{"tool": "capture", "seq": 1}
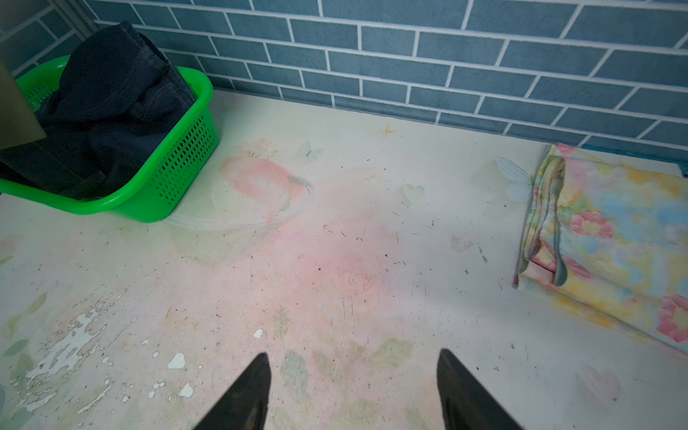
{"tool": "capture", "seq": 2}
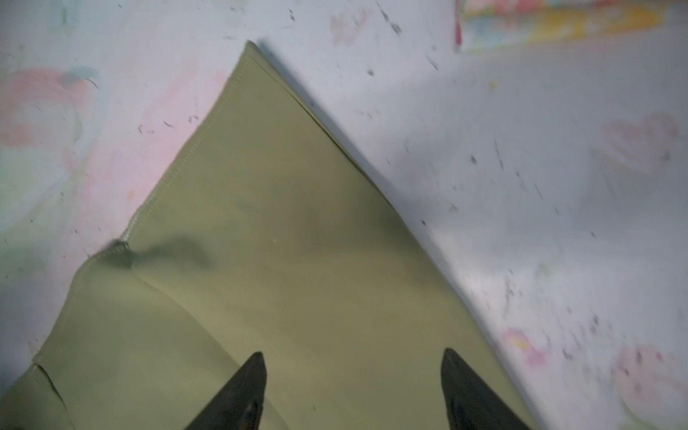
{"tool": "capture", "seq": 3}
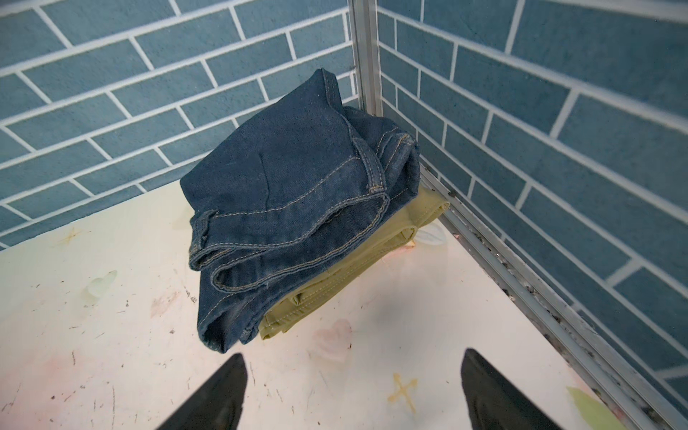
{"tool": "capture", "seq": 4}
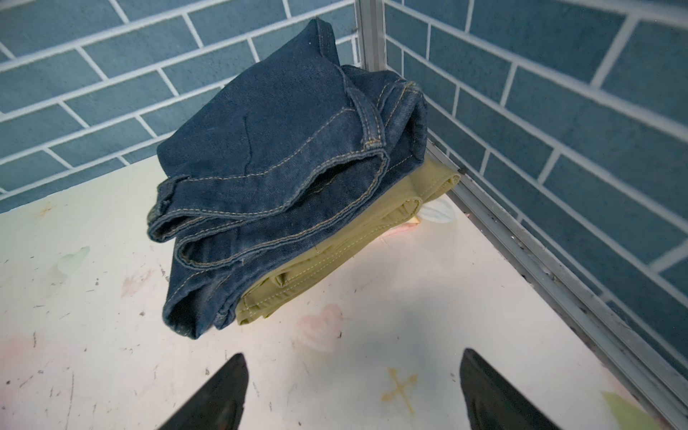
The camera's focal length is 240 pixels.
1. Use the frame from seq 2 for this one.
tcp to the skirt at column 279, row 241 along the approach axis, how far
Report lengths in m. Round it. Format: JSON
{"estimate_m": 0.10}
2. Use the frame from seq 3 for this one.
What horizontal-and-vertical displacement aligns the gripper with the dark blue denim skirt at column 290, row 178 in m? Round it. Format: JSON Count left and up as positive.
{"left_m": 0.05, "up_m": 0.02}
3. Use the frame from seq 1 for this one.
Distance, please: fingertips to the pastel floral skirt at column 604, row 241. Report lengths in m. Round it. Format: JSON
{"estimate_m": 0.40}
